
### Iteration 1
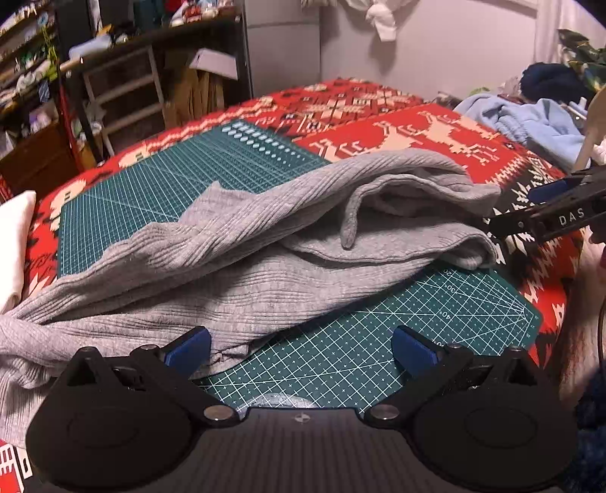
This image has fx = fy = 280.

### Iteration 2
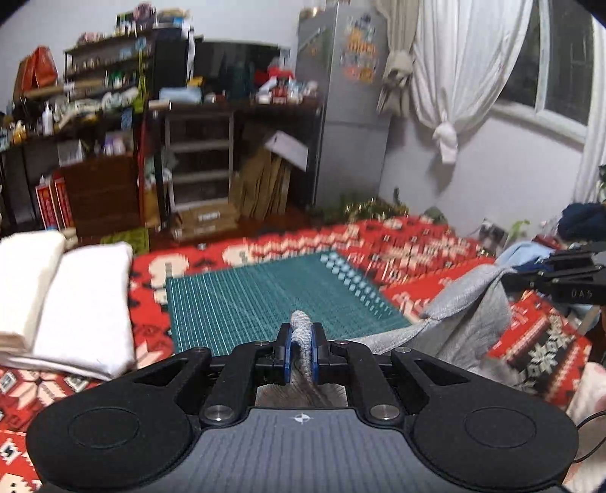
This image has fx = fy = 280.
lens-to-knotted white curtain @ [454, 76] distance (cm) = 108.5
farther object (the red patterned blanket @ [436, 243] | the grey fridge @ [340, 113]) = grey fridge
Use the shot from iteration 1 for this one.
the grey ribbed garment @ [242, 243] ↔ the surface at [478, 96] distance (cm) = 68.0
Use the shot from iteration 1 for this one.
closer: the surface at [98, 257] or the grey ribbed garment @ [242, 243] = grey ribbed garment @ [242, 243]
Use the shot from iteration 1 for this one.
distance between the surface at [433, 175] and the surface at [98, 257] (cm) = 28.7
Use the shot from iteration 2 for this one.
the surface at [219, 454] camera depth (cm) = 4.6
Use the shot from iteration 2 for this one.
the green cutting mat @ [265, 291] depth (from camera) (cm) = 39.9
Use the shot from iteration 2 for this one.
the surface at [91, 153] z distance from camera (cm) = 124.4
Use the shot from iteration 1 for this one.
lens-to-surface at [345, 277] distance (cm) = 16.8
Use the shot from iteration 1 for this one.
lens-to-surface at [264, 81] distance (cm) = 139.7
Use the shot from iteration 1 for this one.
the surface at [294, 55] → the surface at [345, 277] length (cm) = 175.7
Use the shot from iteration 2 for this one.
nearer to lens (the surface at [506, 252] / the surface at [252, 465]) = surface at [252, 465]
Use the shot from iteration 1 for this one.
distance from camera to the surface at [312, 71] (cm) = 152.6
